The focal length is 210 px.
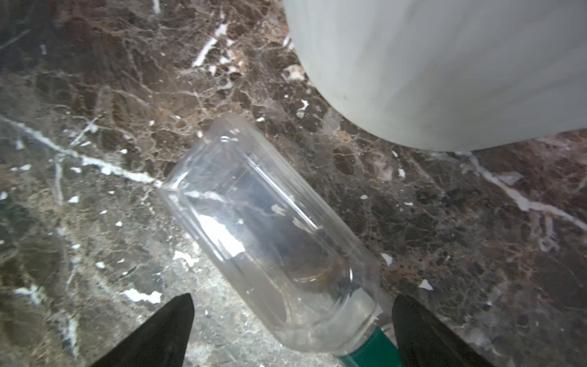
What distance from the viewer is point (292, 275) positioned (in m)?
0.141

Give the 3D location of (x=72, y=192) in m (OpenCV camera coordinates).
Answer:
(-0.178, 0.002, 0.168)

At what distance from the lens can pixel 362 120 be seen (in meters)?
0.126

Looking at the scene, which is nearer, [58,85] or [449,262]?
[449,262]

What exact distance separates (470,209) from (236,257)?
16.0 cm

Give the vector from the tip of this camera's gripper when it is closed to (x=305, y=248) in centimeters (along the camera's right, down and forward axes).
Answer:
(1.1, -1.3, 4.7)

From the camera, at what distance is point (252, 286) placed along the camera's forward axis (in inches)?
5.76

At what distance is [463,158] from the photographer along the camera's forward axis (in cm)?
13.5

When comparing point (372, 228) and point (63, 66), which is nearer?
point (372, 228)

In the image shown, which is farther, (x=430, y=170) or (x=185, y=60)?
(x=185, y=60)

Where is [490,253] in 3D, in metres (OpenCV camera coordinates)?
(0.127, 0.038, 0.131)

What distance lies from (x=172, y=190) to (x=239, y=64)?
0.103 metres

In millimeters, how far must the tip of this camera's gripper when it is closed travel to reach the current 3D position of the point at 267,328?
66

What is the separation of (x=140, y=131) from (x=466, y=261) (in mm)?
250

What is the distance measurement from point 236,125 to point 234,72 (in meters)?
0.038

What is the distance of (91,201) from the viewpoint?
0.166 meters

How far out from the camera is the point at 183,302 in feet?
0.289

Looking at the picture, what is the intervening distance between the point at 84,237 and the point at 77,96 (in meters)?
0.109

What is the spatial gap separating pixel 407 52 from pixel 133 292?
21.5 centimetres

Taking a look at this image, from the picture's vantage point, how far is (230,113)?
0.507 ft

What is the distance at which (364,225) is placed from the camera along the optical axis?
14.0cm

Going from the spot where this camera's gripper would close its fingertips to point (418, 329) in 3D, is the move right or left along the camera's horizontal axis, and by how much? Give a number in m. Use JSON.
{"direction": "right", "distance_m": 0.045}

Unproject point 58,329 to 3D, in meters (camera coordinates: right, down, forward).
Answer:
(-0.186, 0.104, 0.164)

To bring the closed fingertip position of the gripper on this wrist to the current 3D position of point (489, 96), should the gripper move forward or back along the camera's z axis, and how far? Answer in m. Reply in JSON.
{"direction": "back", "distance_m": 0.031}

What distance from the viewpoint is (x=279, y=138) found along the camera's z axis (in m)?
0.150
